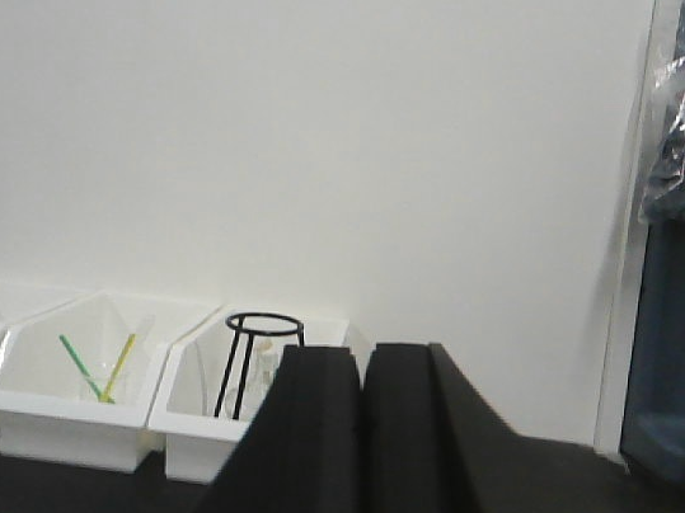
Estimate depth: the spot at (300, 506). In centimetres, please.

7.5 cm

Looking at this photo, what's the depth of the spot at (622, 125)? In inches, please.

28.8 in

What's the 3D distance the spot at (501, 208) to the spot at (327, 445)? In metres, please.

0.700 m

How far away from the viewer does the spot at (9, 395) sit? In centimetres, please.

57.9 cm

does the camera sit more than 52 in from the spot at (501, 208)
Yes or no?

no

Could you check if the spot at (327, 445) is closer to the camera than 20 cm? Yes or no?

yes

